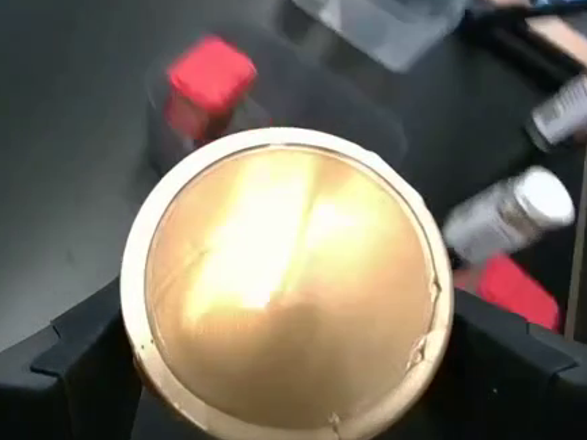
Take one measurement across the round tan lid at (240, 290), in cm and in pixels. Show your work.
Physical size ≈ 5.7 cm
Edges: (119, 290), (453, 290)
Size in the image = 453 − 119 = 334 px
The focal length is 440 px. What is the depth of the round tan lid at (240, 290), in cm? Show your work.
Distance from the camera = focal length × physical size ÷ size in the image = 440 × 5.7 ÷ 334 = 7.5 cm
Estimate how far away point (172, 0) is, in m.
0.48
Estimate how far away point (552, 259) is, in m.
0.49
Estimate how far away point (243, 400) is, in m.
0.07
